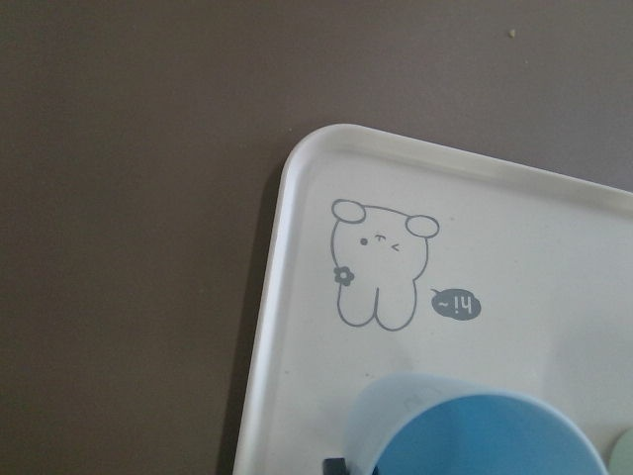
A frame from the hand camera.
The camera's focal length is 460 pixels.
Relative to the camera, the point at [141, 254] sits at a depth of 8.4 inches.
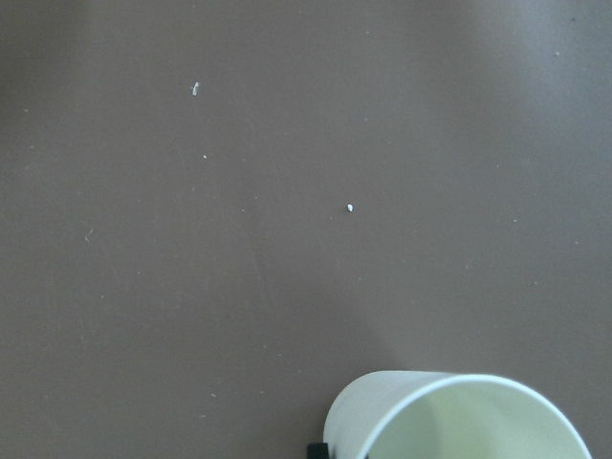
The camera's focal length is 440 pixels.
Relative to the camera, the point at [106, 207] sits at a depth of 8.6 inches.
